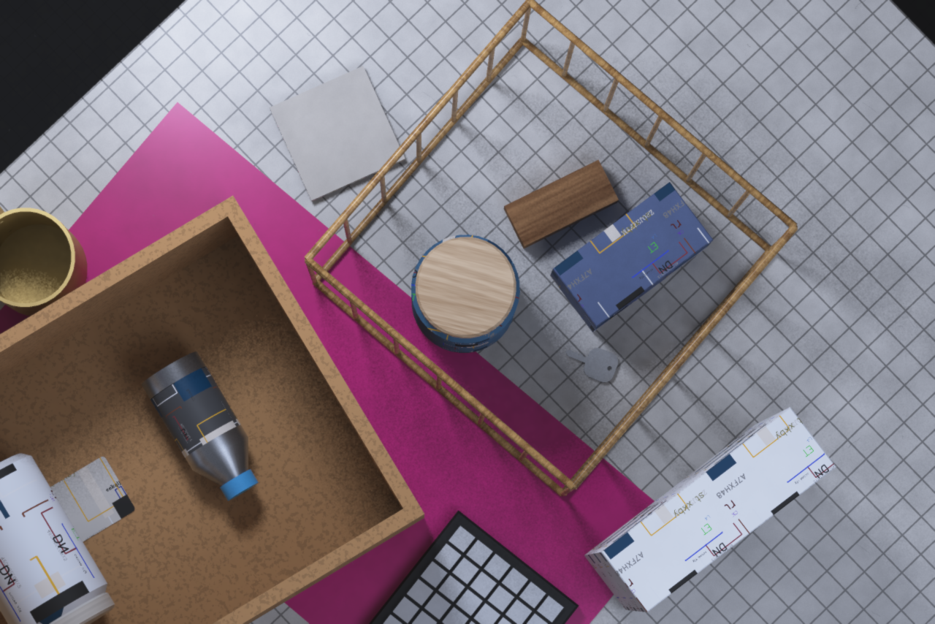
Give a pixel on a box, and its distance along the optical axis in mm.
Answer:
(710, 511), 2855 mm

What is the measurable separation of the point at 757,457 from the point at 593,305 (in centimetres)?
28.8

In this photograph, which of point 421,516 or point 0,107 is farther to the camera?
point 0,107

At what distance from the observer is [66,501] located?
3144mm

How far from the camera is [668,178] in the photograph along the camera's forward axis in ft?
10.419

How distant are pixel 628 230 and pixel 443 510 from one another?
0.944 feet

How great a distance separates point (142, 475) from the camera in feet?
10.327

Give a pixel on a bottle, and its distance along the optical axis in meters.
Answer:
(202,424), 3.097 meters

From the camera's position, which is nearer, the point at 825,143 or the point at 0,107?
the point at 825,143

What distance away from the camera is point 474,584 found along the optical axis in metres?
3.130

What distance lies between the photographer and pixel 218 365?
315.5 centimetres

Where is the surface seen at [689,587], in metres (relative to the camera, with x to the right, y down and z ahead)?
(0.189, 0.233, 3.150)

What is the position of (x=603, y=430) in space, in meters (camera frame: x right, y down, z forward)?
(0.116, 0.101, 3.159)

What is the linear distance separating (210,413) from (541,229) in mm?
321

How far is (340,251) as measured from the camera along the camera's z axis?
10.366ft

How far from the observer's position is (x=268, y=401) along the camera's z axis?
10.346 ft

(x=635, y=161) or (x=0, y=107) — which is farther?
(x=0, y=107)

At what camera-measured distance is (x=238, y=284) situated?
10.369ft

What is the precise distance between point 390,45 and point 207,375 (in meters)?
0.327
